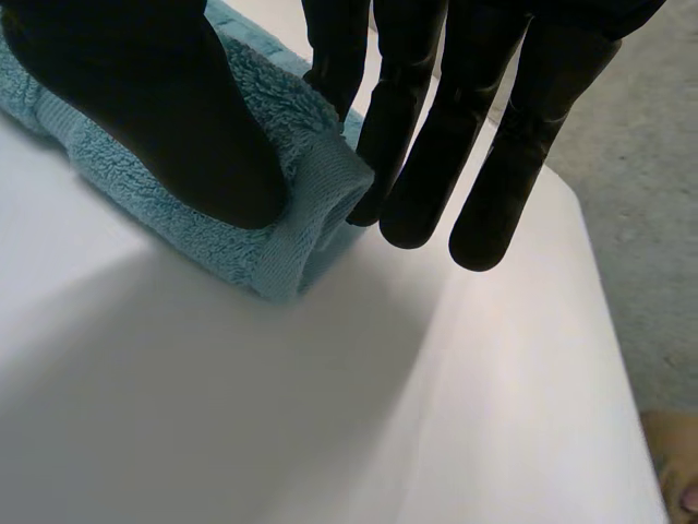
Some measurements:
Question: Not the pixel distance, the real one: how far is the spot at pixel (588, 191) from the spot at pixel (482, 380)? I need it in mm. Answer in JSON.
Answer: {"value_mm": 526}

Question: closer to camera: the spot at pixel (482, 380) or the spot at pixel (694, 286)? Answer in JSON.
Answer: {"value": "spot at pixel (482, 380)"}

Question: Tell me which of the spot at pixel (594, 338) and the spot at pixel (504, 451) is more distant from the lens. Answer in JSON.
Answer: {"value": "spot at pixel (594, 338)"}

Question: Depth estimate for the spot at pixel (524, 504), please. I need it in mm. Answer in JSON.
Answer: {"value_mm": 154}

